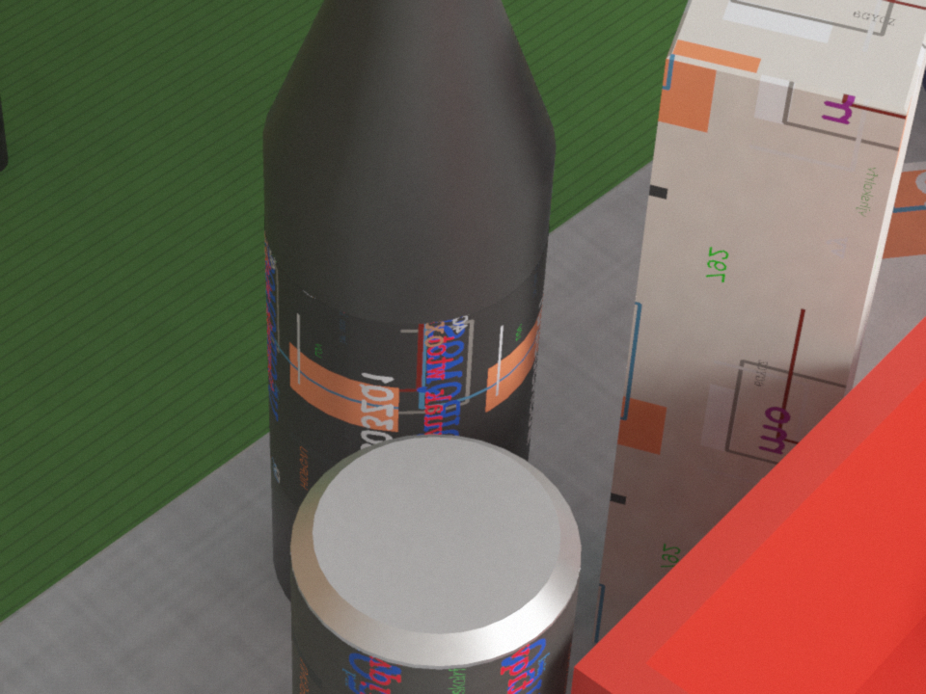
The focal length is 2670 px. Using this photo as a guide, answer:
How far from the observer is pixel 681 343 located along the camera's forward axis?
54.8 centimetres

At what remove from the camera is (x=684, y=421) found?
0.566 meters

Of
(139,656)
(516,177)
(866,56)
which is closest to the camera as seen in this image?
(866,56)

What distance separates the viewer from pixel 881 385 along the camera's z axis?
0.531 metres

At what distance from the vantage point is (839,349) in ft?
1.757

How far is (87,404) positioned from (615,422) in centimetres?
100.2

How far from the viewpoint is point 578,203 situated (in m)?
1.775

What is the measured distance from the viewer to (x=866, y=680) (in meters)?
0.625

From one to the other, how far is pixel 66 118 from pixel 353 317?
1.299 meters

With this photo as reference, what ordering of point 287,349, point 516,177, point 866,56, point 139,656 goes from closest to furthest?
point 866,56 < point 516,177 < point 287,349 < point 139,656

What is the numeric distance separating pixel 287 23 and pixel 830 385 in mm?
1374

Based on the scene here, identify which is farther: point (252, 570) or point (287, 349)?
point (252, 570)

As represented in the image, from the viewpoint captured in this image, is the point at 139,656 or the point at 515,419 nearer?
the point at 515,419

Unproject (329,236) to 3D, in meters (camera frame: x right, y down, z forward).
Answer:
(-0.026, -0.022, 0.530)

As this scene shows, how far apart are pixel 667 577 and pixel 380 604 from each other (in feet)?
0.190

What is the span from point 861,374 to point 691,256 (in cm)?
17.4

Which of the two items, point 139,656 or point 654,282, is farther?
point 139,656

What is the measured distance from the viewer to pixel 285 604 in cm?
63.7

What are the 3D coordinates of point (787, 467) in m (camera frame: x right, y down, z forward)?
(0.063, 0.023, 0.516)

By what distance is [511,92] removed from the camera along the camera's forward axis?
0.523 metres

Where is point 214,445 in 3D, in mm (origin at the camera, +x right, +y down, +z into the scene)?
(-151, 60, 1626)

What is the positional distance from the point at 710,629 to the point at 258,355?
1185 millimetres

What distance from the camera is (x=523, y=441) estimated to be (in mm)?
600
